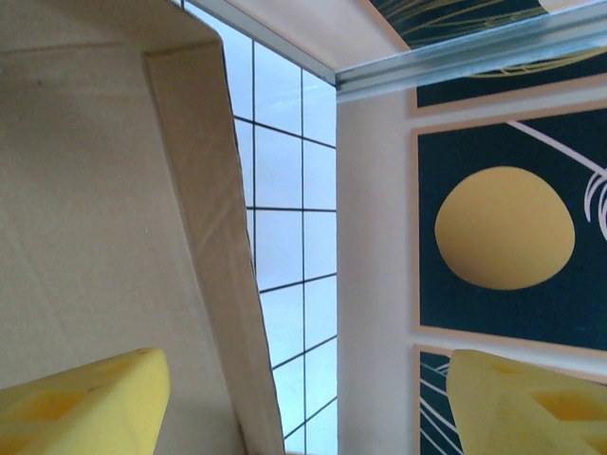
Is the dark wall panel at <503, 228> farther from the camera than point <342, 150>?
No.
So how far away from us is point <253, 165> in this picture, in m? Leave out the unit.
0.439
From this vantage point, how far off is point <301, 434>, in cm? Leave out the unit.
52.1
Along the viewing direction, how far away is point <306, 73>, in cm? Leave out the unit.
52.7
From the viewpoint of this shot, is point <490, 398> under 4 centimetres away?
No.
